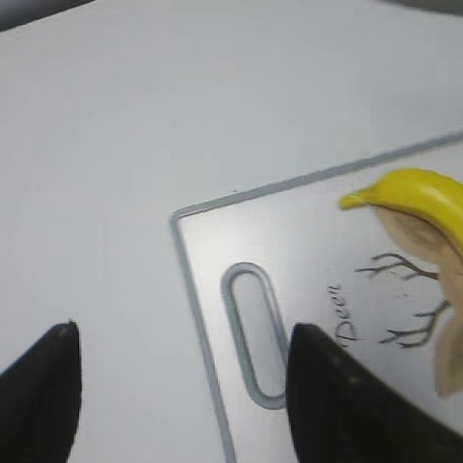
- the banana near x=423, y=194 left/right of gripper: Right
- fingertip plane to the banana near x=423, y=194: 25.3 centimetres
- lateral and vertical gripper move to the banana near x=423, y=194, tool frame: 17.6 centimetres right / 3.5 centimetres down
